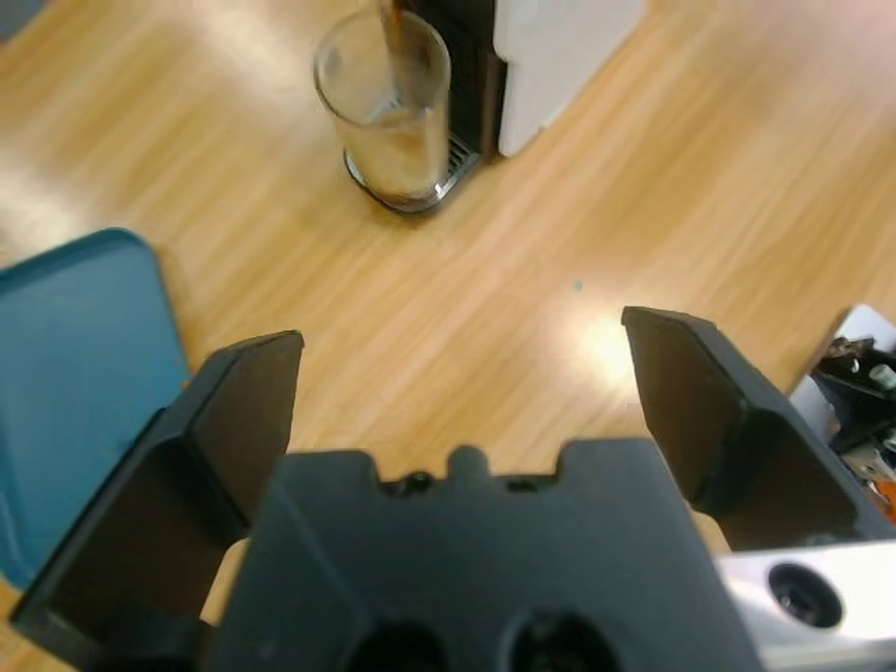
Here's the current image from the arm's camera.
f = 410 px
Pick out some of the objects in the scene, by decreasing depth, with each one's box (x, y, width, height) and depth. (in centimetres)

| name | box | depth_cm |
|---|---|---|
| blue plastic tray | [0, 228, 189, 360] | 30.8 |
| clear glass cup | [314, 11, 137, 195] | 30.2 |
| white coffee machine | [400, 0, 247, 213] | 23.2 |
| black plastic part | [623, 307, 273, 243] | 7.8 |
| black plastic part | [11, 332, 291, 339] | 6.3 |
| black plastic part | [209, 440, 551, 232] | 4.5 |

